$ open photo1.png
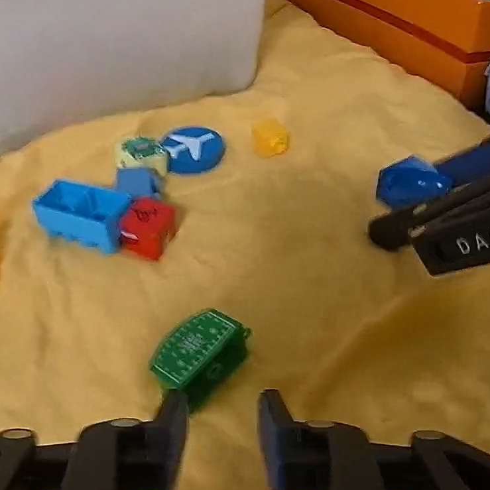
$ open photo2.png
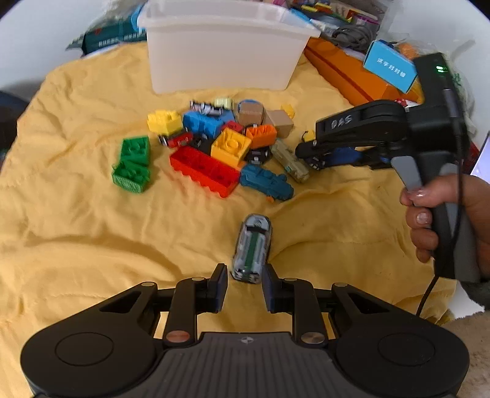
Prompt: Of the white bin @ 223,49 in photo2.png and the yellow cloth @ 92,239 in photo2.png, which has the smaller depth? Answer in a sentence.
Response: In the comparison between the white bin @ 223,49 in photo2.png and the yellow cloth @ 92,239 in photo2.png, the closer to the camera is the yellow cloth.

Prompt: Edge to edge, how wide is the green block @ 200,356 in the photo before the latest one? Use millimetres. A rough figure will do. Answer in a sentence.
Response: In reality, the green block @ 200,356 in the photo before the latest one is 37 mm wide.

